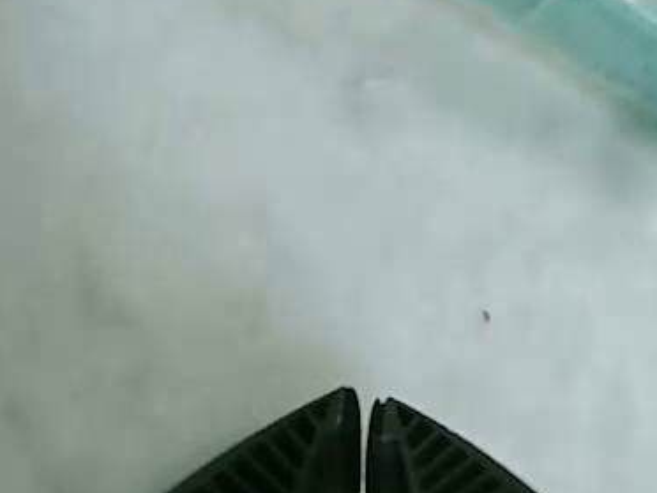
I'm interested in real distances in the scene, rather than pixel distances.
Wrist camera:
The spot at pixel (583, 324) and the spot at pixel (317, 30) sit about 3.5 inches from each other.
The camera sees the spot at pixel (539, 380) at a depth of 6.8 inches.
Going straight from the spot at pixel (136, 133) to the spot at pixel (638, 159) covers 4.5 inches.
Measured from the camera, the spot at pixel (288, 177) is 7.0 inches away.
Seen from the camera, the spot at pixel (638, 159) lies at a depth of 7.2 inches.
